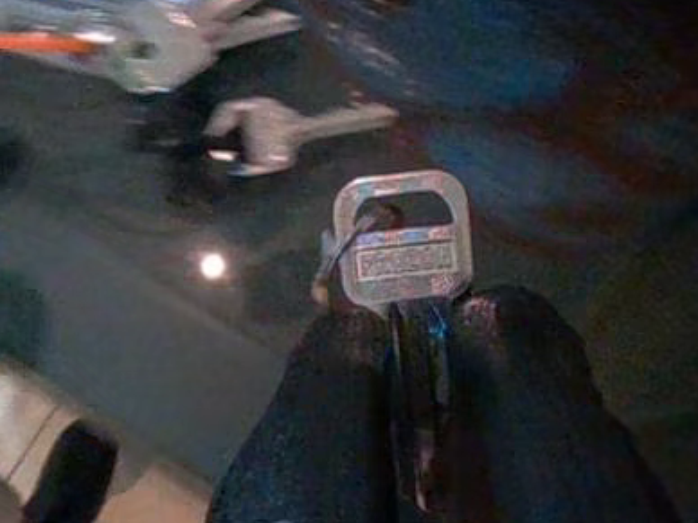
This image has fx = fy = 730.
Input: Distance of the silver key near (x=402, y=248) from the lens? Give it in cm. Tell me briefly.
Output: About 9.9 centimetres.
Input: depth from camera for the point at (x=78, y=205)
Give it in cm. Tell me briefly.
Output: The camera is 18.0 centimetres from the point at (x=78, y=205).
Input: What's the z-distance of the point at (x=112, y=486) from the camera? Give it in cm. Tell me briefly.
Output: Depth: 71.3 centimetres.
Input: Say how far the point at (x=450, y=241) is from the silver key near (x=402, y=248). Give it in cm. Tell me briefly.
Output: ~0.7 centimetres
Input: From this vantage point, how far off is the point at (x=450, y=241)? Give it in cm. Tell me briefly.
Output: I'd say 10.0 centimetres.
Input: Find the depth of the point at (x=610, y=74). Give it in cm. Tell me briefly.
Output: The depth is 18.6 centimetres.
Input: Tell me the distance from the viewpoint to the point at (x=153, y=189). Give it in cm. Tell me briefly.
Output: 18.0 centimetres, roughly.
